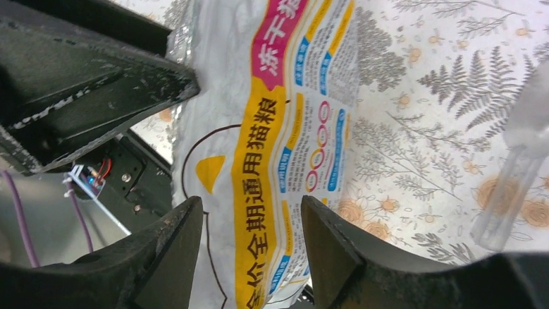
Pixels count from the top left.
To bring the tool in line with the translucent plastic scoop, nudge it right.
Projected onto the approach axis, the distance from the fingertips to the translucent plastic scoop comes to 16.9 cm.
